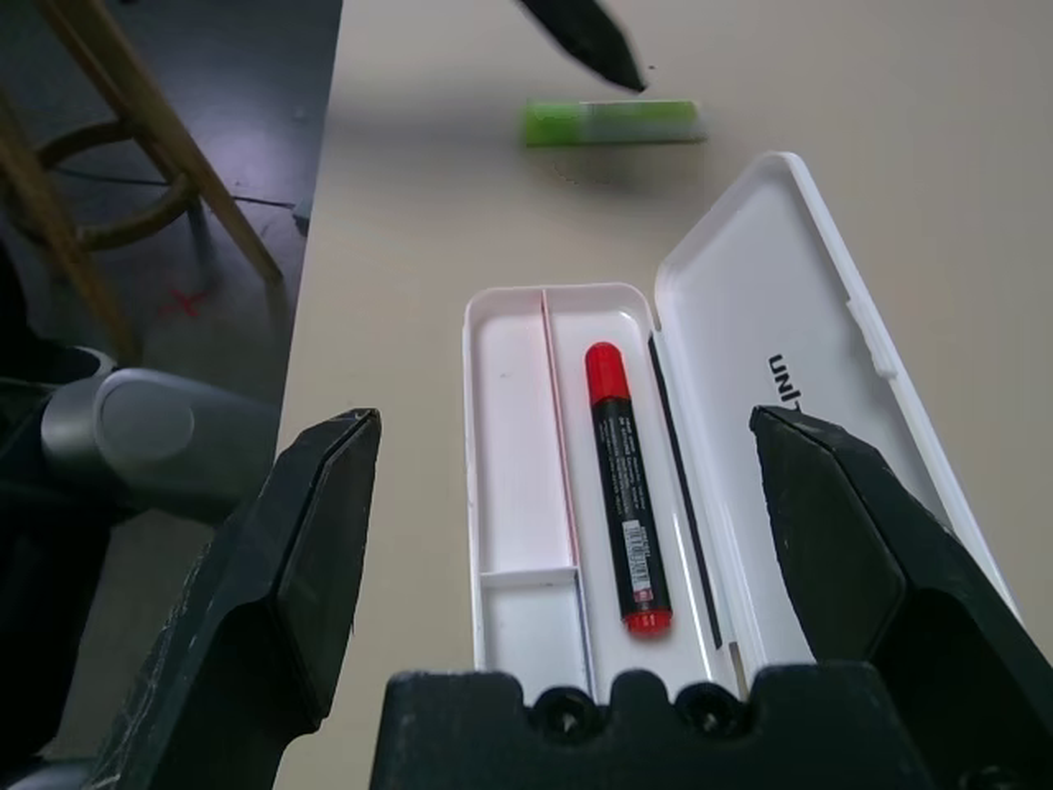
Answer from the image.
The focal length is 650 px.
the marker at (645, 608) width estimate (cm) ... 1.6
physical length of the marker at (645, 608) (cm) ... 12.4
